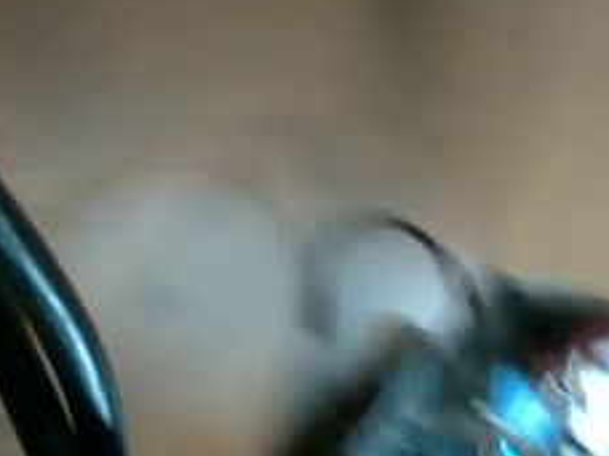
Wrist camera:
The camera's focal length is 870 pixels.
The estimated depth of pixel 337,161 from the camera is 0.443 meters.
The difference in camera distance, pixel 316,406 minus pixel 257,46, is 0.187 meters.
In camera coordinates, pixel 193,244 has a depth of 0.320 meters.
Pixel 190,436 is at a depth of 0.362 meters.
